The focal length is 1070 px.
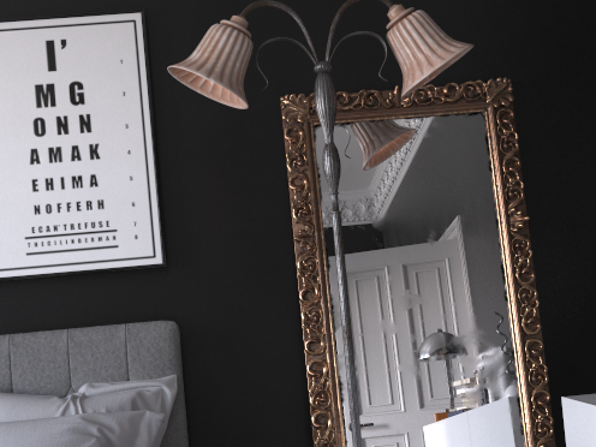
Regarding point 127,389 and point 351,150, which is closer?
point 127,389

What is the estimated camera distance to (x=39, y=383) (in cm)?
419

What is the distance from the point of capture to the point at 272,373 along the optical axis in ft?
14.5

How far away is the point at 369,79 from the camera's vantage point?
455 centimetres

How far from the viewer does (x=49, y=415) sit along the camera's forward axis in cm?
398

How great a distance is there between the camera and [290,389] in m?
4.43

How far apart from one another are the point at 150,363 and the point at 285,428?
2.09 feet

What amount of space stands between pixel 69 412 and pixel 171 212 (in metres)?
0.95

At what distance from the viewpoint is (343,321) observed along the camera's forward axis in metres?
3.79

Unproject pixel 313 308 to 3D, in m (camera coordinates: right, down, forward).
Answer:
(0.06, 0.35, 4.35)

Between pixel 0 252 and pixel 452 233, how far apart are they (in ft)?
6.11

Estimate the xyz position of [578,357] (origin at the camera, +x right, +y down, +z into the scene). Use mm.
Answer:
(1193, 571, 4522)

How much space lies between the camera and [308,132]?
445 cm

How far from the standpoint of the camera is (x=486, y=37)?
460 centimetres

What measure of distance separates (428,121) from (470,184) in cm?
32

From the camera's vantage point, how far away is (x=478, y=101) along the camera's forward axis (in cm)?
454

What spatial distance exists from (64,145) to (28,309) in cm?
69

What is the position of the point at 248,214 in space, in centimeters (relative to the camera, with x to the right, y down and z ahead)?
(-21, -4, 447)

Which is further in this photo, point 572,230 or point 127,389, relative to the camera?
point 572,230

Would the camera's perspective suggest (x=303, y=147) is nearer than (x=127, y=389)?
No

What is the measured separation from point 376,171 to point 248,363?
0.97 m
